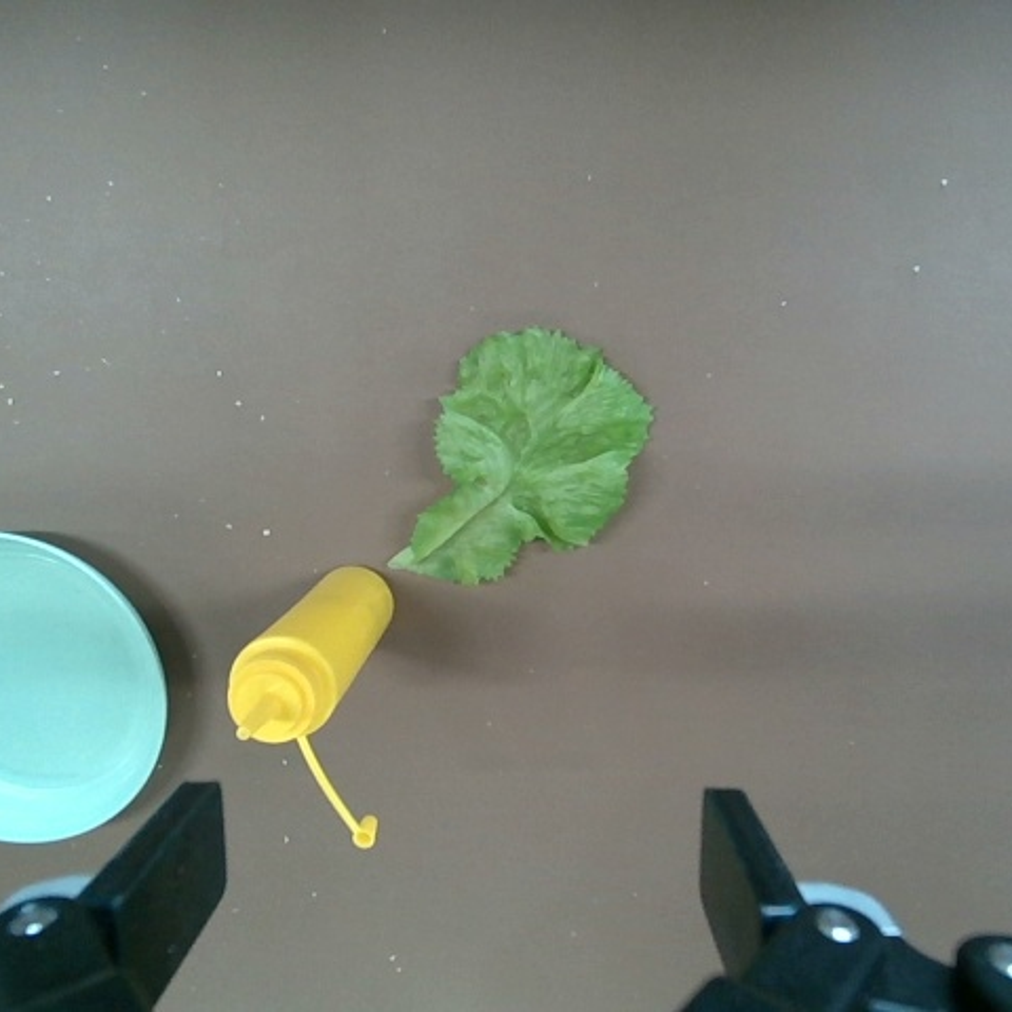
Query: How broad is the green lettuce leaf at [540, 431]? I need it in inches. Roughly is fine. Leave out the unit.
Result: 4
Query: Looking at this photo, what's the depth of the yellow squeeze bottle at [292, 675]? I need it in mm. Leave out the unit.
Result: 343
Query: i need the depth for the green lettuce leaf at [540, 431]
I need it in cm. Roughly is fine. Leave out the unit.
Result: 46
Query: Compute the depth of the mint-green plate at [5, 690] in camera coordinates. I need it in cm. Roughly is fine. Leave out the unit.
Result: 51
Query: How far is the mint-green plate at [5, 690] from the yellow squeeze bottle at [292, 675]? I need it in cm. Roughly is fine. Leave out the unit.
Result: 29
